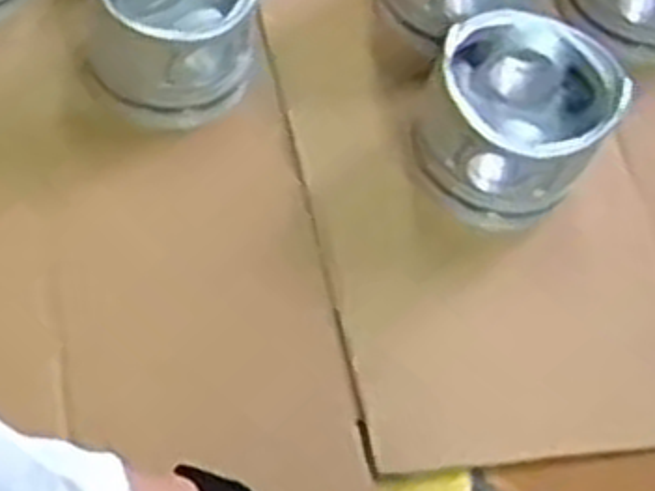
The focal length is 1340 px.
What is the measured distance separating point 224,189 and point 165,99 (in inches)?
2.62

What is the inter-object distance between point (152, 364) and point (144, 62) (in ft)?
0.577

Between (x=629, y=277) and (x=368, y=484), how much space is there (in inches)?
8.03

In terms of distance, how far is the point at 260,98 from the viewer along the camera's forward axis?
82.4cm

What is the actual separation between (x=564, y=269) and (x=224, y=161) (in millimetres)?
207

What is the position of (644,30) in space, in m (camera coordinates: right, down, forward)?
(0.197, -0.136, 0.880)

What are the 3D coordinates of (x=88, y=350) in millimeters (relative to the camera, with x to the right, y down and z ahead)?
(-131, 58, 732)

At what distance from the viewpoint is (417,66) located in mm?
857

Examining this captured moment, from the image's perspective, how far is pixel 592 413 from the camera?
0.790 metres

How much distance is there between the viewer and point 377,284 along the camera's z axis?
0.786 meters

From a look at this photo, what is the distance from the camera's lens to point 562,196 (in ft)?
2.625

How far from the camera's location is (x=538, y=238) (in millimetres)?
806

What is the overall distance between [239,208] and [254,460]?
0.148 meters

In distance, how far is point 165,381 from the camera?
0.735 metres

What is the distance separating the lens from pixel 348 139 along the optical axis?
2.682 ft

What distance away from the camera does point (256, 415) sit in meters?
0.735

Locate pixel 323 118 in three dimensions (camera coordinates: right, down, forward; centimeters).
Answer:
(-0.3, -7.8, 83.0)
